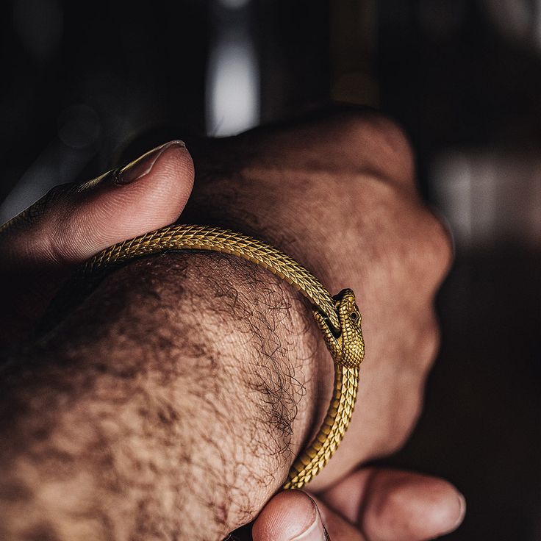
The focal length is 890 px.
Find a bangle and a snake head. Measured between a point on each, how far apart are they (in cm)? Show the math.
Bangle: pixel (324, 313), depth ≈ 16.7 cm
Snake head: pixel (349, 329), depth ≈ 16.7 cm
Difference in the image plane ≈ 0.6 cm
Depth difference = 16.7 - 16.7 = 0.0 cm
Total distance = √(difference in the image plane² + depth difference²) = √(0.6² + 0.0²) = 0.6 cm
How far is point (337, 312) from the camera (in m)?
0.168
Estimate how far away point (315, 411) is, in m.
0.180
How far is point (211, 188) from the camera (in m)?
0.193
